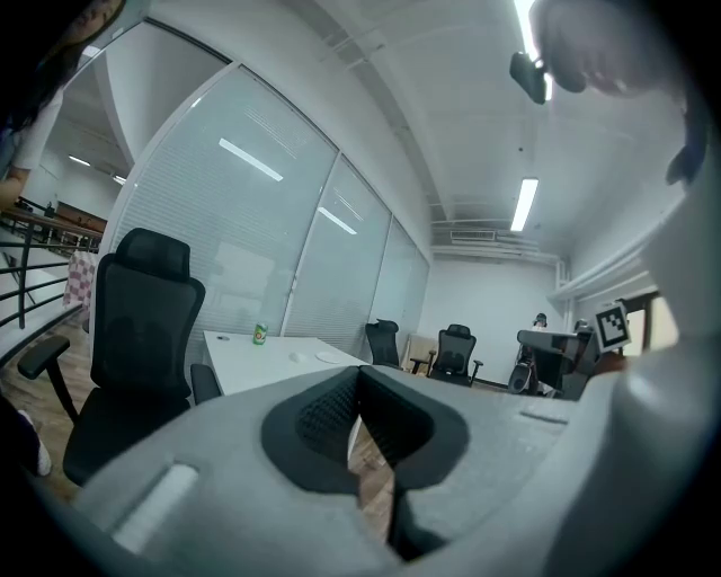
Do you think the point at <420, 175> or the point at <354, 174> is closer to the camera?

point at <354, 174>

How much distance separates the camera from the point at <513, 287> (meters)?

3.1

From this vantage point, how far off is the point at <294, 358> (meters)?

0.8

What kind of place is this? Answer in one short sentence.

It is an office-like room with glass partitions and a wooden-looking floor.

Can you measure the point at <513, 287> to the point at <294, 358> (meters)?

4.5

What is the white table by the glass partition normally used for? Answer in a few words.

Working at or putting things on

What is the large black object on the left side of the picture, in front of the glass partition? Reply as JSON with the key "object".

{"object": "office chair"}

